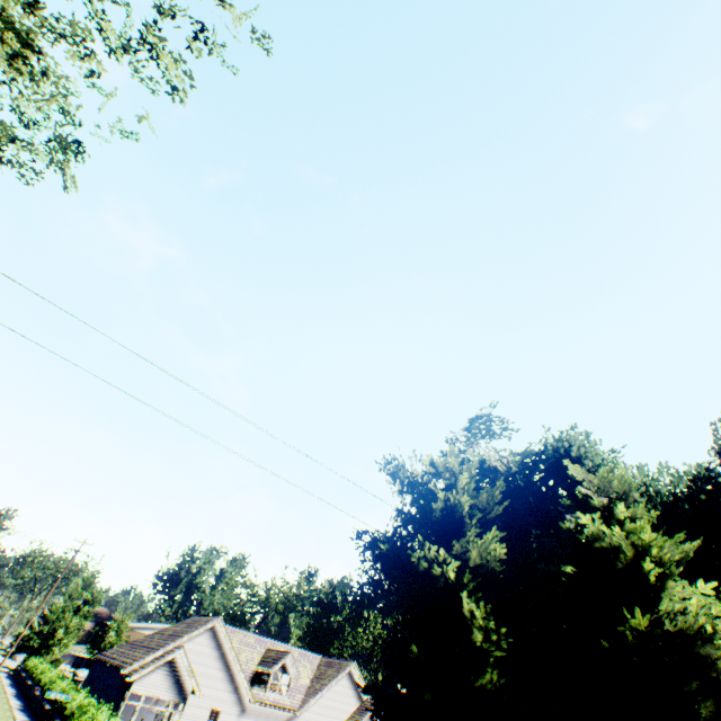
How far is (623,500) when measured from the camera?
7.51 meters

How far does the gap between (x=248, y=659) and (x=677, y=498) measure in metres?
37.4

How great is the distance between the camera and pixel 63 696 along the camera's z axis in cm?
1520

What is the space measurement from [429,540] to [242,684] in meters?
30.7

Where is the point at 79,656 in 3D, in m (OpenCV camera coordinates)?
(-47.54, 50.01, 60.97)

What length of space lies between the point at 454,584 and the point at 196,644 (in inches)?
1185

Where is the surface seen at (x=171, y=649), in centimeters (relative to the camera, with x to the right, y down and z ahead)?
(-1390, 2129, 2656)

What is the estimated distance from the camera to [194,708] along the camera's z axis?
2667cm

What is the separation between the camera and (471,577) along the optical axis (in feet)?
27.4

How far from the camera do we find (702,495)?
9.84 meters

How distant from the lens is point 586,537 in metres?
6.65

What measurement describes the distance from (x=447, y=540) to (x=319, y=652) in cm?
9282

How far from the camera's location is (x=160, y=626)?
6275 centimetres

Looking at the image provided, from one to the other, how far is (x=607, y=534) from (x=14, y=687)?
5106cm

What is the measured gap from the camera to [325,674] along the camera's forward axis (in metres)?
35.0

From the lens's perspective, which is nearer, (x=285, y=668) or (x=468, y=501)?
(x=468, y=501)

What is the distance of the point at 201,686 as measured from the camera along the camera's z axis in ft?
90.0

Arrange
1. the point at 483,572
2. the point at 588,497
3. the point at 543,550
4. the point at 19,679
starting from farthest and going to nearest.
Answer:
1. the point at 19,679
2. the point at 543,550
3. the point at 483,572
4. the point at 588,497

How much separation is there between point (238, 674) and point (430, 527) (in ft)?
101

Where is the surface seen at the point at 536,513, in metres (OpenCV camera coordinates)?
(6.13, 5.31, 12.54)

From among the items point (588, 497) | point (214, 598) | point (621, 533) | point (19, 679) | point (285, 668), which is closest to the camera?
point (621, 533)

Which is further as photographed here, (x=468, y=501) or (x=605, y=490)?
(x=468, y=501)

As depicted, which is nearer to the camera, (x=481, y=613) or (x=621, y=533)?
(x=621, y=533)
